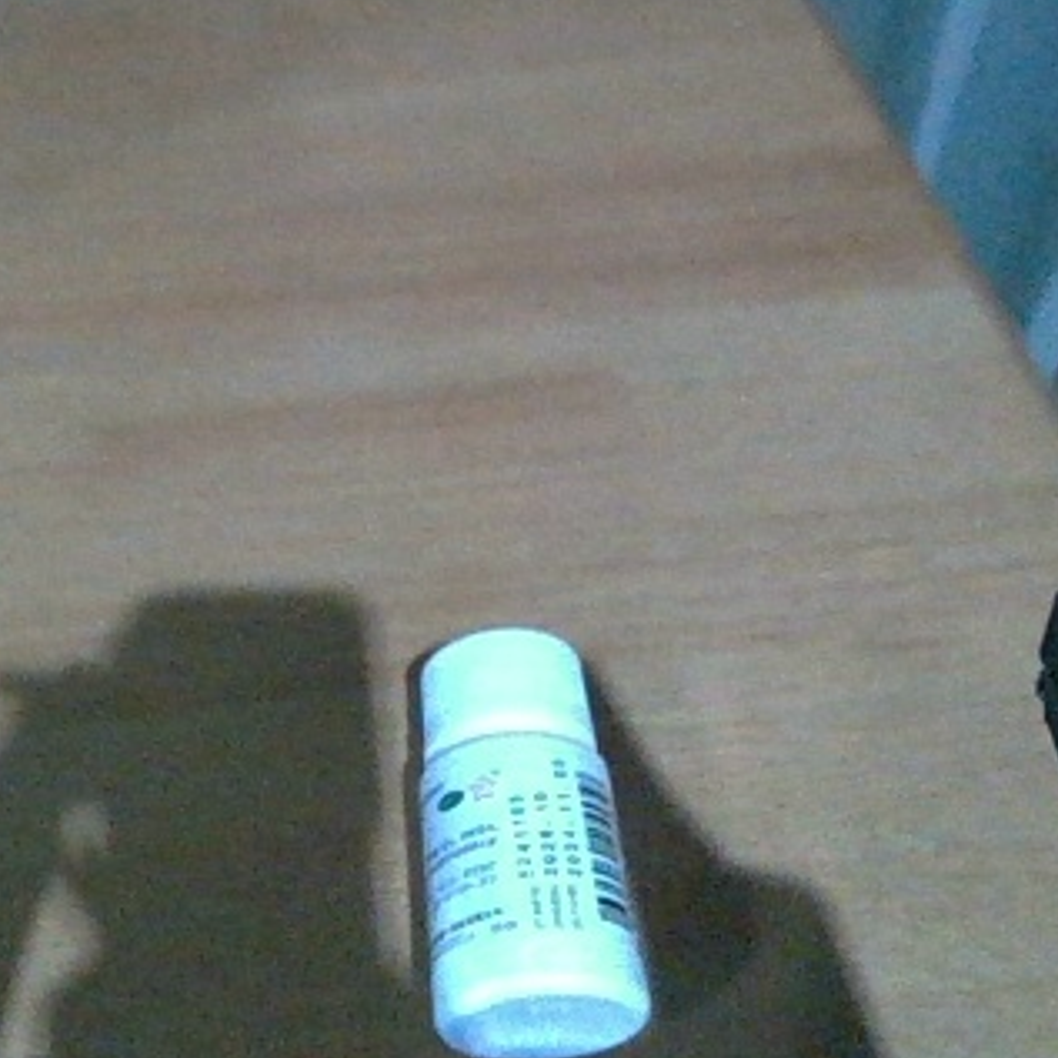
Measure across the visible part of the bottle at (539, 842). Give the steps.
Actual span: about 2.8 cm
Opposite edges: (420, 856), (619, 834)
Apparent span = sqrt((619 - 420)^2 + (856 - 834)^2) = 200 px
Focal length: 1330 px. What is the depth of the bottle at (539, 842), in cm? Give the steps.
Distance from the camera = focal length * actual span / apparent span = 1330 * 2.8 / 200 = 18.6 cm
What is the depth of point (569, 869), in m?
0.178
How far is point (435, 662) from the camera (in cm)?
20.8
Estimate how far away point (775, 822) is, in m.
0.210
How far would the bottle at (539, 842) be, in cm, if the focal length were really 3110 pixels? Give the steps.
Distance from the camera = focal length * actual span / apparent span = 3110 * 2.8 / 200 = 43.5 cm
